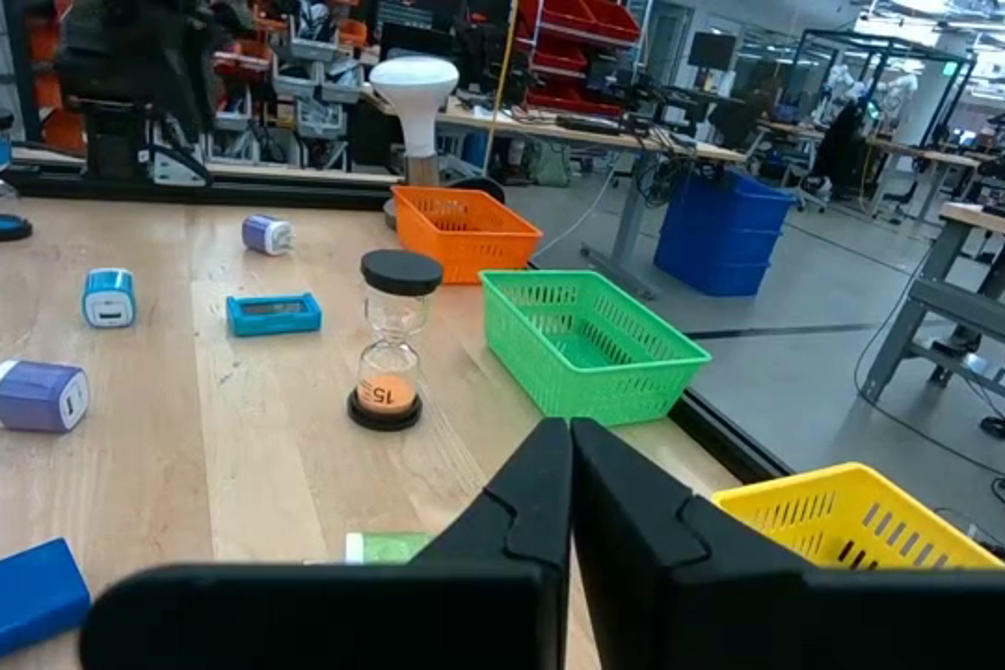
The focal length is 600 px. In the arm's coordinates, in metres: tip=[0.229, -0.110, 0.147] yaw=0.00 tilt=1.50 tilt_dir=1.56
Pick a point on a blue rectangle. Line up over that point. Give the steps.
Blue rectangle: pixel (6, 605)
Going straight down, the gripper lands: below the picture
Offset right in the picture ≈ -0.168 m
Offset up in the picture ≈ 0.064 m
Picture right, in the arm's axes = (cos(yaw), sin(yaw)) = (cos(0.00), sin(0.00)) = (1.000, 0.000)
Picture up, in the arm's axes = (-sin(yaw), cos(yaw)) = (0.000, 1.000)
Move = offset right * picture right + offset up * picture up = -0.168 * (1.000, 0.000) + 0.064 * (0.000, 1.000) = (-0.168, 0.064) m
Target = tip + move = (0.229, -0.110) + (-0.168, 0.064) = (0.061, -0.046) m
Length of the move = sqrt((-0.168)^2 + 0.064^2) = 0.180 m
Lined up before the move (within 0.02 m)? 0.180 >= 0.02, so no
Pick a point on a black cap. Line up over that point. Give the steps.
Black cap: pixel (402, 272)
Going straight down, the gripper lands: below the picture
Offset right in the picture ≈ -0.060 m
Offset up in the picture ≈ 0.230 m
Picture right, in the arm's axes = (cos(yaw), sin(yaw)) = (cos(0.00), sin(0.00)) = (1.000, 0.000)
Picture up, in the arm's axes = (-sin(yaw), cos(yaw)) = (0.000, 1.000)
Move = offset right * picture right + offset up * picture up = -0.060 * (1.000, 0.000) + 0.230 * (0.000, 1.000) = (-0.060, 0.230) m
Target = tip + move = (0.229, -0.110) + (-0.060, 0.230) = (0.169, 0.120) m
Length of the move = sqrt((-0.060)^2 + 0.230^2) = 0.238 m
Lined up before the move (within 0.02 m)? 0.238 >= 0.02, so no
